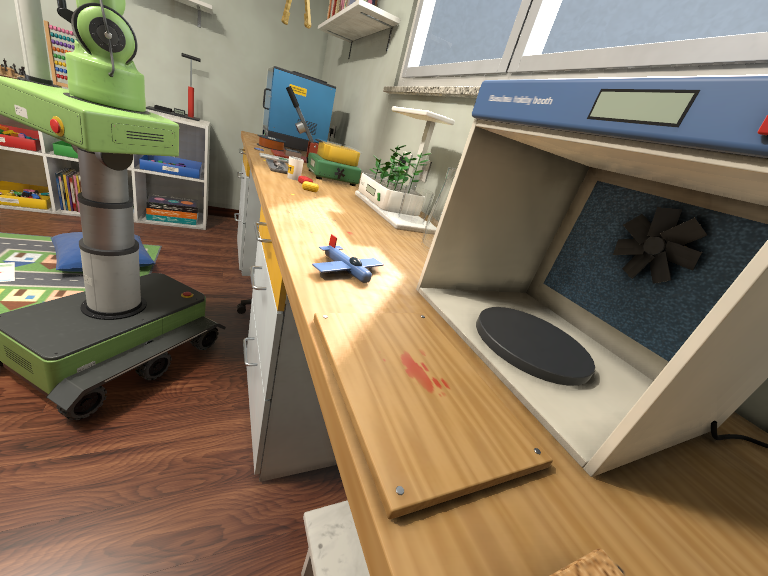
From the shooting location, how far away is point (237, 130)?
280.4cm

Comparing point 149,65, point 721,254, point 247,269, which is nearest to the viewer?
point 721,254

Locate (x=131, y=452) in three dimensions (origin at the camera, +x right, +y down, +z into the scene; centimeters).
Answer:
(-80.6, 52.5, 103.3)

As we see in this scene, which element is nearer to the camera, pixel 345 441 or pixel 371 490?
pixel 371 490

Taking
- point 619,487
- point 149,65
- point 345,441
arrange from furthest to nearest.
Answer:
point 149,65, point 619,487, point 345,441

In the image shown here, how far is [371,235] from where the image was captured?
85.6 centimetres

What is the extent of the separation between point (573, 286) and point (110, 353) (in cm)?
144.6

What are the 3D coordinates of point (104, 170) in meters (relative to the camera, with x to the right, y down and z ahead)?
(-0.867, -0.364, 1.004)

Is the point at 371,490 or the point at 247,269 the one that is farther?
the point at 247,269

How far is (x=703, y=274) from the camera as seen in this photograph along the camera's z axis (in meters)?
0.469

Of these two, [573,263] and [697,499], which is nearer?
[697,499]

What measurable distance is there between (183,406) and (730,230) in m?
1.552

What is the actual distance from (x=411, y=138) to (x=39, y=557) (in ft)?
5.758

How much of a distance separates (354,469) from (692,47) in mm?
895

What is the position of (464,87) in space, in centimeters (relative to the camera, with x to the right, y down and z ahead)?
(27.1, -67.4, 108.8)

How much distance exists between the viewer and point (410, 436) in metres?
0.295

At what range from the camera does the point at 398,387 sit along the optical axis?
348mm

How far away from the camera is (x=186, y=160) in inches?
105.81

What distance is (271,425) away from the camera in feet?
3.108

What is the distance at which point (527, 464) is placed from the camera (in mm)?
301

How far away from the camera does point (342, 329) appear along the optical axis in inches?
16.41

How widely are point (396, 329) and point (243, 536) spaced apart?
89.6 centimetres

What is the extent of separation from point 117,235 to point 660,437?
4.782ft
